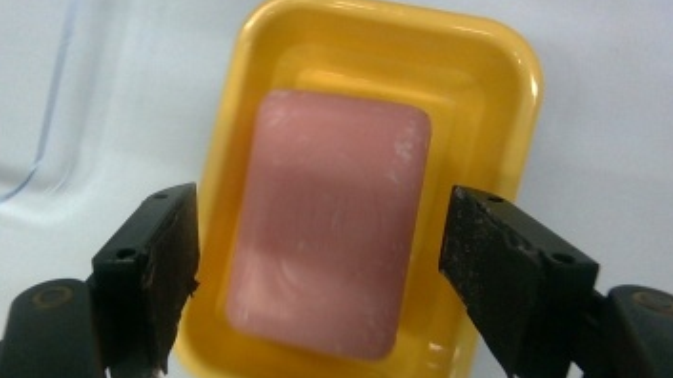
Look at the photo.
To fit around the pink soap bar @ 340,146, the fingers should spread 5.0 cm.
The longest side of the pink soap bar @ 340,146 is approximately 7.4 cm.
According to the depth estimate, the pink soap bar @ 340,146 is 12.0 cm from the camera.
